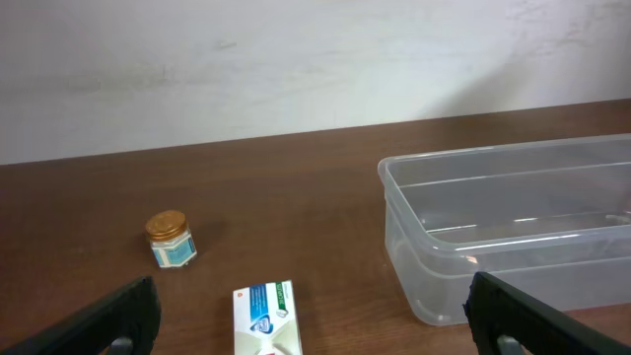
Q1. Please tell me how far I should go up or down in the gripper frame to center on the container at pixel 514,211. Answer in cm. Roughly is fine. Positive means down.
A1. 11

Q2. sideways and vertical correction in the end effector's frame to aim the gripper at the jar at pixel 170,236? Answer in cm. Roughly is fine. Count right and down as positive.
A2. (-15, 12)

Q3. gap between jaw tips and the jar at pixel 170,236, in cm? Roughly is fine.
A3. 27

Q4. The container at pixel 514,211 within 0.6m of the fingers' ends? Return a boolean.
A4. true

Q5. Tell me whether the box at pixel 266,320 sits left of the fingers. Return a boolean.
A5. true

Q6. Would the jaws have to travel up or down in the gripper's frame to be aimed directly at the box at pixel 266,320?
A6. down

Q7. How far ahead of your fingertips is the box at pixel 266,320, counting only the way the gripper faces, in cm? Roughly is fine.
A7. 10

